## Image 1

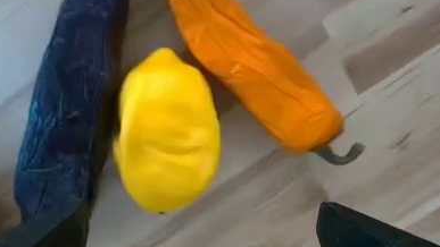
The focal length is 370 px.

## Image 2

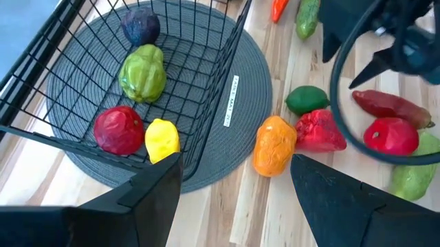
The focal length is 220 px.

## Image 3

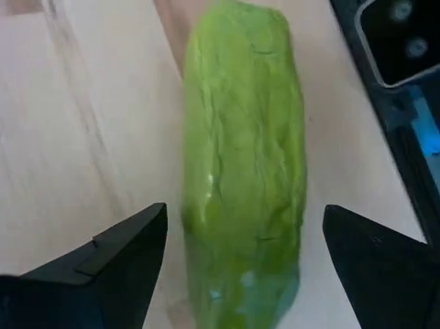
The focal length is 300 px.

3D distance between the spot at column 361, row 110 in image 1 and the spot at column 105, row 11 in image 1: 5.5 in
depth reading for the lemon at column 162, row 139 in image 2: 11.8 in
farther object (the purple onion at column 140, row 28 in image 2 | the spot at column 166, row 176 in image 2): The purple onion at column 140, row 28 in image 2
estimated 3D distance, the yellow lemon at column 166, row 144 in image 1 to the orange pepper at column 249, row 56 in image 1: 2.1 in
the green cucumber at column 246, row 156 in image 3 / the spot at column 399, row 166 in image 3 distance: 4.1 in
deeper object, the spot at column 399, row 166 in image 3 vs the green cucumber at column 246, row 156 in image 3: The spot at column 399, row 166 in image 3
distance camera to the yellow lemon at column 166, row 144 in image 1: 5.7 in
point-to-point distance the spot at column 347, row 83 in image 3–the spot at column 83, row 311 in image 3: 5.8 in
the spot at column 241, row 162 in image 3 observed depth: 3.5 in
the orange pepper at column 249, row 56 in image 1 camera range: 6.4 in
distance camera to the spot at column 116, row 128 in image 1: 6.3 in
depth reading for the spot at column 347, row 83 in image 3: 5.9 in
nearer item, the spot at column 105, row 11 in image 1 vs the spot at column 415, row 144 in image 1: The spot at column 105, row 11 in image 1
